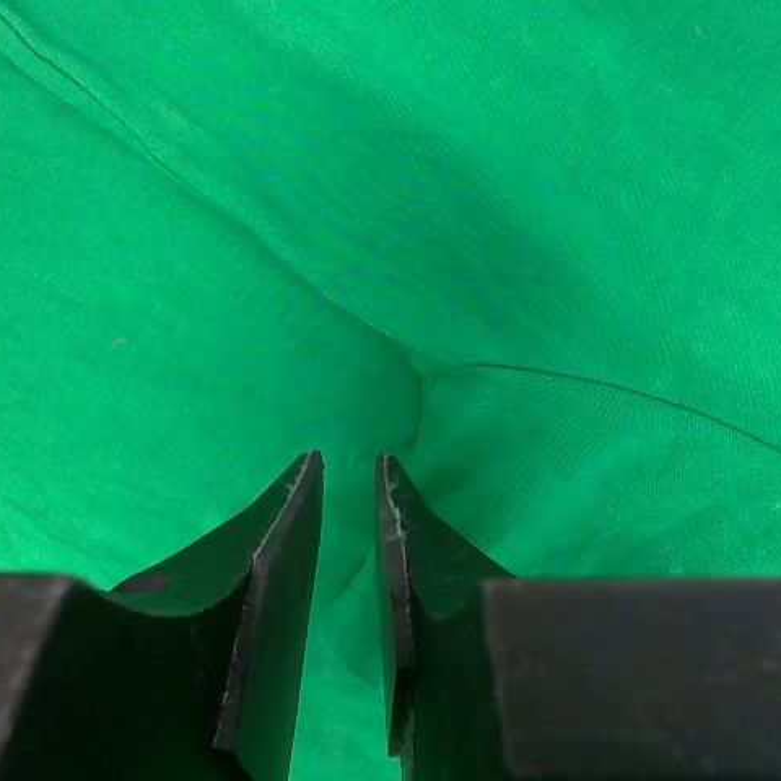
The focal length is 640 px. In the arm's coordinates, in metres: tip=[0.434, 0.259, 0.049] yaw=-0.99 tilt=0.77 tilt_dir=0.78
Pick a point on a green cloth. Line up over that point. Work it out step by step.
Green cloth: at (558, 253)
Where the gripper would land: (368, 447)
Gap right in the picture ≈ 0.048 m
Gap up in the picture ≈ 0.051 m
Picture right, in the arm's axes = (cos(yaw), sin(yaw)) = (cos(-0.99), sin(-0.99)) = (0.549, -0.836)
Picture up, in the arm's axes = (-sin(yaw), cos(yaw)) = (0.836, 0.549)
Move = gap right × picture right + gap up × picture up = 0.048 × (0.549, -0.836) + 0.051 × (0.836, 0.549) = (0.069, -0.012) m
Goal = tip + move = (0.434, 0.259) + (0.069, -0.012) = (0.503, 0.247) m
Length of the move = √(0.069² + (-0.012)²) = 0.070 m
Lined up before moving (within 0.02 m)? 0.070 ≥ 0.02, so no
